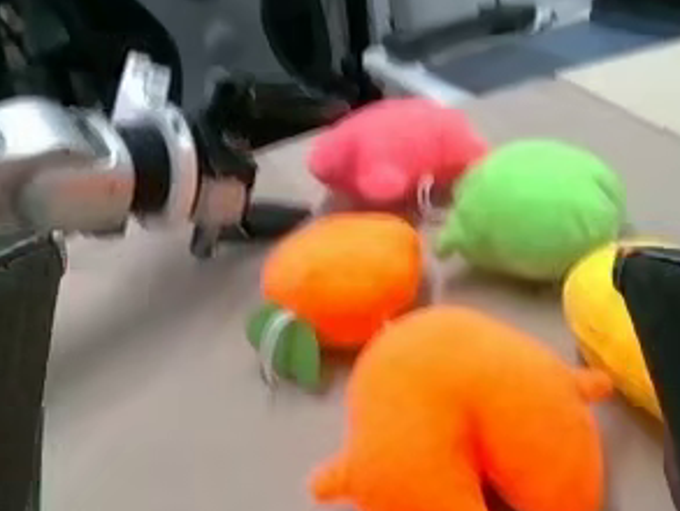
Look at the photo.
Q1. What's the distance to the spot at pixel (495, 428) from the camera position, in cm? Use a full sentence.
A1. From the lens, the spot at pixel (495, 428) is about 31.1 cm away.

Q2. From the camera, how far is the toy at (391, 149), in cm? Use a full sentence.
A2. The toy at (391, 149) has a depth from the camera of 53.6 cm.

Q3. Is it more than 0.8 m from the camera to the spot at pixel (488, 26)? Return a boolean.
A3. true

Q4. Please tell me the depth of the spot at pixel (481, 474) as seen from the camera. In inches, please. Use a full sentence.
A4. Measured from the camera, the spot at pixel (481, 474) is 12.4 in away.

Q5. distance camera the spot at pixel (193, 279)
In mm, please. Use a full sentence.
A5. From where the picture was taken, the spot at pixel (193, 279) is about 513 mm away.

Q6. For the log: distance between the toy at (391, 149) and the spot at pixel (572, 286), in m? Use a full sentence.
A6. A string stretched from the toy at (391, 149) to the spot at pixel (572, 286) would measure 0.179 m.

